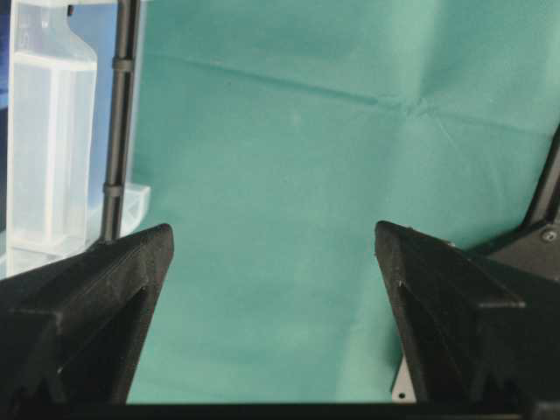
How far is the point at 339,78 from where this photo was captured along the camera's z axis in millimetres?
346

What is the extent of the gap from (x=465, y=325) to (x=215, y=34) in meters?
0.282

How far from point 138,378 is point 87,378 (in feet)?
1.103

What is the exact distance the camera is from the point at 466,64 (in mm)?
336

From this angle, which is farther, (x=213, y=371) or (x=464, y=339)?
(x=213, y=371)

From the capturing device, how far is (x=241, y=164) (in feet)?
1.214

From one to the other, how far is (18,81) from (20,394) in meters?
0.147

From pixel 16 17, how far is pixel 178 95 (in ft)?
0.568

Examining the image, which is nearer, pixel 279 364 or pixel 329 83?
pixel 329 83

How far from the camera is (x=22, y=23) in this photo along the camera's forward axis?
189mm

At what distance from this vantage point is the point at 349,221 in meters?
0.376

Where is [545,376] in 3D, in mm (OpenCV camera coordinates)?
(37, 22, 79)

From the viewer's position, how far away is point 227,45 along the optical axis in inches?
13.60

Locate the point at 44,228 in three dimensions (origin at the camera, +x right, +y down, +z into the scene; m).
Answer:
(-0.088, 0.005, 0.214)

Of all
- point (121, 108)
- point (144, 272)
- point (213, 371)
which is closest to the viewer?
point (144, 272)

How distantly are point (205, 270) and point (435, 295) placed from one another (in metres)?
0.293

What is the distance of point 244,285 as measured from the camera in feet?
1.311

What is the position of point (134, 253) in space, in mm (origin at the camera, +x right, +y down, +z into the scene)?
(-31, 8, 123)

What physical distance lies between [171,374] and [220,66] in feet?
0.757

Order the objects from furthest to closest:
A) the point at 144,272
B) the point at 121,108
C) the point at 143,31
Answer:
the point at 143,31
the point at 121,108
the point at 144,272

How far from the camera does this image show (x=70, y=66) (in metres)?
0.196

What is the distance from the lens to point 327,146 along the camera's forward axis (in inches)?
14.20
